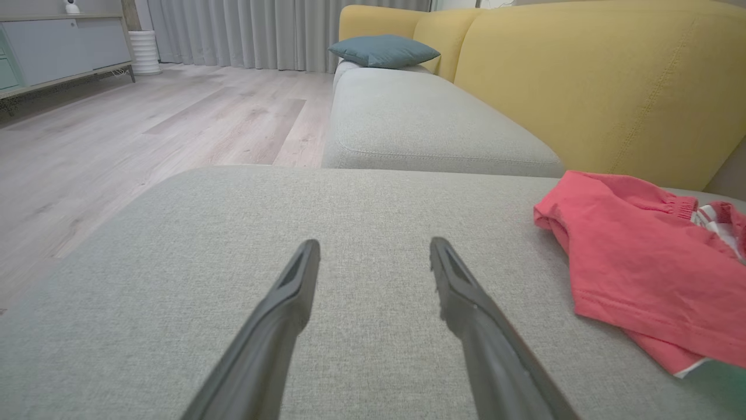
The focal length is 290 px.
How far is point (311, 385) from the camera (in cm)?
16.9
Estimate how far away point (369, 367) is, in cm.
18.0
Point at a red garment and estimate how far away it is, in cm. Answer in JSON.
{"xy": [656, 270], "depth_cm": 19.9}
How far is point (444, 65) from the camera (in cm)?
159.2
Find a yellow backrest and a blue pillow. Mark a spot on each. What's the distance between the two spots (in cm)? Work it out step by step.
Yellow backrest: at (615, 74), depth ≈ 57.3 cm
Blue pillow: at (387, 51), depth ≈ 149.3 cm
Offset across the image ≈ 73.6 cm
Depth offset = 149.3 - 57.3 = 92.0 cm
Total distance = sqrt(offset across the image^2 + depth offset^2) = sqrt(73.6^2 + 92.0^2) = 117.8 cm
